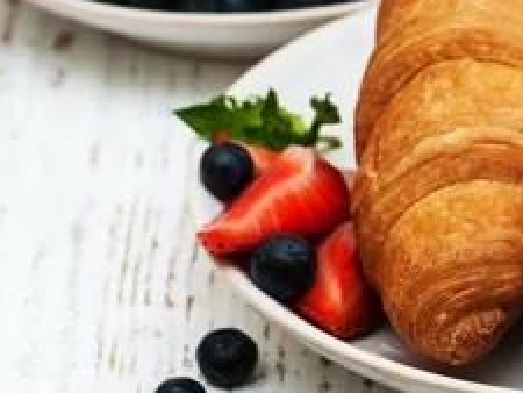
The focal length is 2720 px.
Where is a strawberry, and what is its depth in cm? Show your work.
Pixel: (282, 203)
Edge pixels: (201, 243), (340, 175)
Span in pixels = √((340 - 201)² + (243 - 175)²) = 155 px
Real span ≈ 3.5 cm
Distance from the camera = focal length × real span / span in pixels = 2720 × 3.5 / 155 = 61.4 cm
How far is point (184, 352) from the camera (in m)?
0.62
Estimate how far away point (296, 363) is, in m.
0.61
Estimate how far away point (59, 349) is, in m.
0.62
